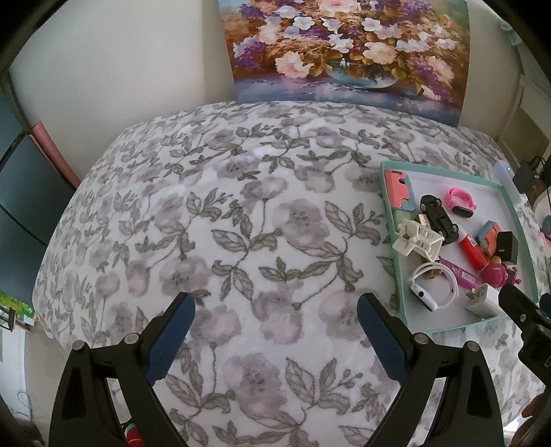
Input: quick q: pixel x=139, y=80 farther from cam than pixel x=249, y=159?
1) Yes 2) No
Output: 1
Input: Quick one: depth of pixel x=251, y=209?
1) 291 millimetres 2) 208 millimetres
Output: 1
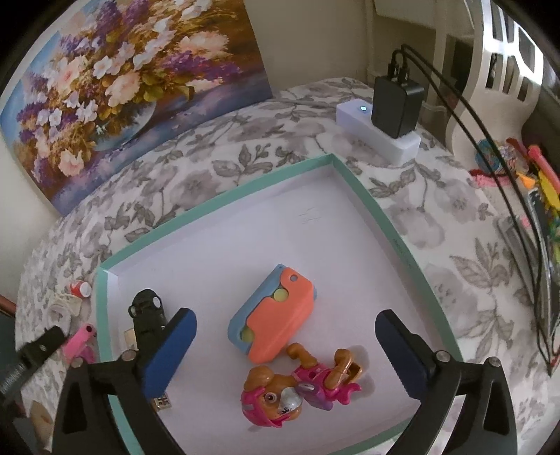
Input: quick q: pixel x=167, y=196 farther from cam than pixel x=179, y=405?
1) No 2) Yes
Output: 2
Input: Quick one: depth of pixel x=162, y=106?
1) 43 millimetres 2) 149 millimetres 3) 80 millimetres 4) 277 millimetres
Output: 4
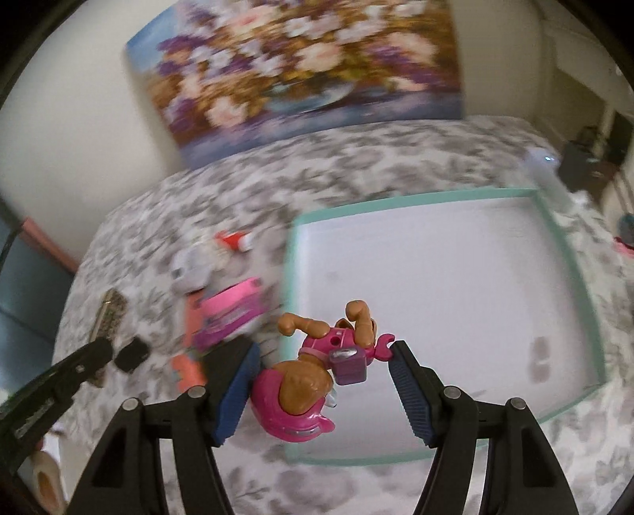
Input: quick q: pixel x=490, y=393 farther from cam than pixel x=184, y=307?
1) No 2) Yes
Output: 1
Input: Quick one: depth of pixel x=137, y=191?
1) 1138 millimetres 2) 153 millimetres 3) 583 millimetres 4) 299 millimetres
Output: 3
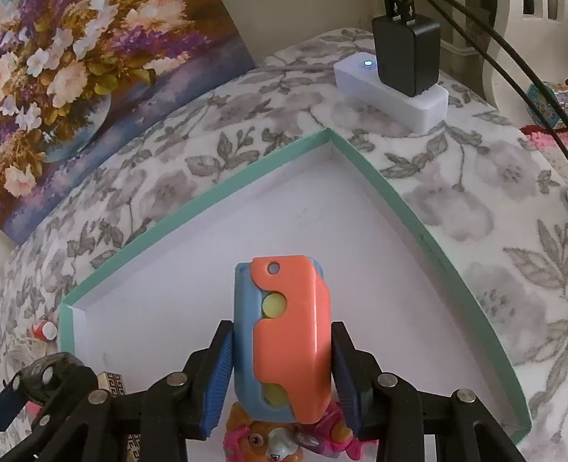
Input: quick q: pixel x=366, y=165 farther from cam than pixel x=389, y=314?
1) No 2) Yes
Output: 2
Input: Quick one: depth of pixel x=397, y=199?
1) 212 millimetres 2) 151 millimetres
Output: 2
